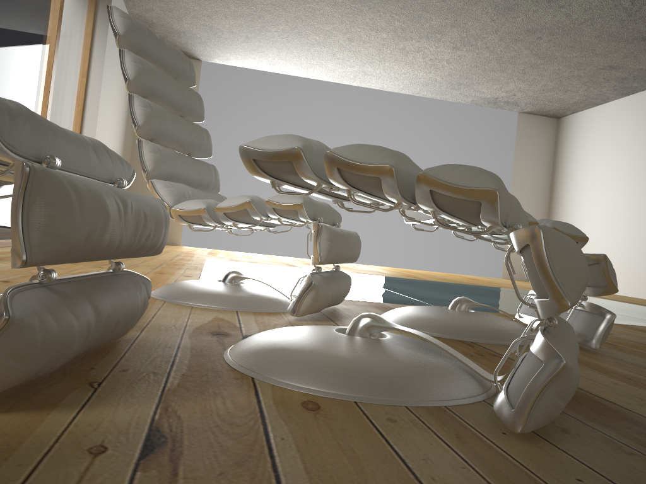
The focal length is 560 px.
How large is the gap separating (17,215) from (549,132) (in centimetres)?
860

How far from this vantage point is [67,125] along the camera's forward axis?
4707 millimetres

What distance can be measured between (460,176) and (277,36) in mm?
5757

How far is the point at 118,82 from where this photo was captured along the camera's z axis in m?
5.87

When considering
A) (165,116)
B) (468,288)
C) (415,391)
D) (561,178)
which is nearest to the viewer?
(415,391)

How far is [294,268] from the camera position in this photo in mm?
4668

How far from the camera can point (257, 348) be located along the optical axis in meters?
1.05

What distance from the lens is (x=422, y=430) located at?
77cm

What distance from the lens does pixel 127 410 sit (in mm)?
724

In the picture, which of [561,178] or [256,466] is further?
[561,178]

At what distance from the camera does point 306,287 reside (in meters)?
1.67

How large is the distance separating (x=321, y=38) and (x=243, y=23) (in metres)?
0.85

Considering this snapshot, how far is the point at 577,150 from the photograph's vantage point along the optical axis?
306 inches

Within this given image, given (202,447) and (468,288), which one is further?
(468,288)

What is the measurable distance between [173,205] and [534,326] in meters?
1.30

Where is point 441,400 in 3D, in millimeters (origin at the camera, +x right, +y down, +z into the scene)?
(194, 288, 918)

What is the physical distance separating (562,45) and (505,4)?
3.66 feet

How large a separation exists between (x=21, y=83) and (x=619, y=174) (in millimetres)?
6511

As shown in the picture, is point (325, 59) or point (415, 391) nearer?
point (415, 391)

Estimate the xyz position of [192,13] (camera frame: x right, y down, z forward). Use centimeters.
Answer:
(-135, -218, 577)

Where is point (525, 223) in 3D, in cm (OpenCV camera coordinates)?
(44, 0, 122)

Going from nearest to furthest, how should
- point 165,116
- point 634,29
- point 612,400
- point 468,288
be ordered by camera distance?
point 612,400 < point 165,116 < point 468,288 < point 634,29

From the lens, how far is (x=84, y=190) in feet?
2.41
